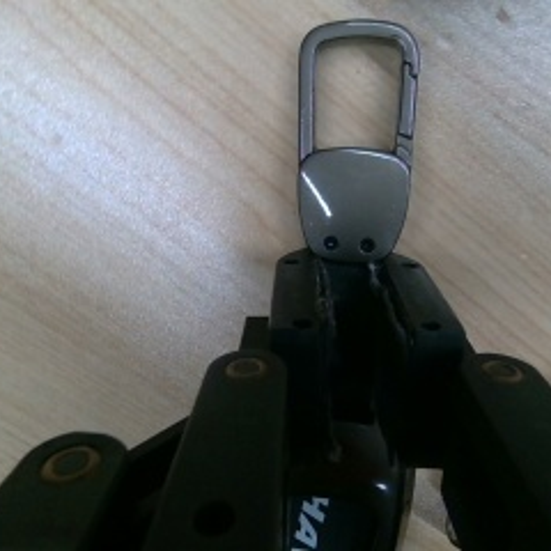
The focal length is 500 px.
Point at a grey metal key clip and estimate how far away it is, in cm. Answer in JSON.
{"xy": [354, 177], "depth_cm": 7.8}
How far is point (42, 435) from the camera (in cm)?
11.8
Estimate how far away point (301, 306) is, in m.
0.073
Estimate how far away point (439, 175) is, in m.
0.100
